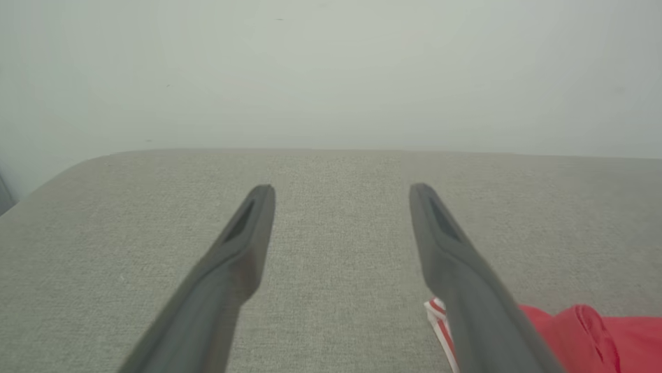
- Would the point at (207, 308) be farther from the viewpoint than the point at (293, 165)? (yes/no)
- no
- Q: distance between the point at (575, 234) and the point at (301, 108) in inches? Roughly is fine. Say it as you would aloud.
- nineteen inches
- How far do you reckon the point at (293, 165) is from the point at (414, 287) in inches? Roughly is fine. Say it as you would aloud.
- ten inches
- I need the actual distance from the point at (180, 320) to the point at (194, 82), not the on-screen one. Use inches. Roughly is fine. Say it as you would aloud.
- twenty-six inches
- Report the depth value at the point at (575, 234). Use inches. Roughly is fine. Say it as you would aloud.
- thirteen inches
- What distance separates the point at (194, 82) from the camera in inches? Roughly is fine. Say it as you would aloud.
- twenty-five inches
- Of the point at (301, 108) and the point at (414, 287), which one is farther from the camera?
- the point at (301, 108)
